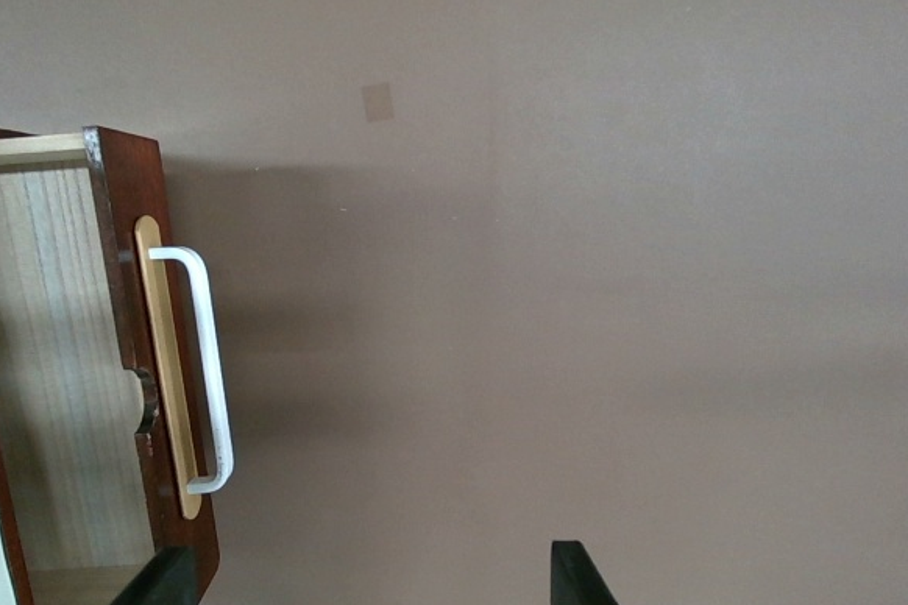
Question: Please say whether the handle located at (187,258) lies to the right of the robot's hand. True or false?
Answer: false

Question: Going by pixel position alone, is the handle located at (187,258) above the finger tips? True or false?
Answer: true

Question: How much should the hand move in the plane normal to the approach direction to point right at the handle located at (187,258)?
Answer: left by 13.2cm, then up by 6.0cm

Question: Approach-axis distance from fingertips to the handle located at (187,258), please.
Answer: 24.2cm

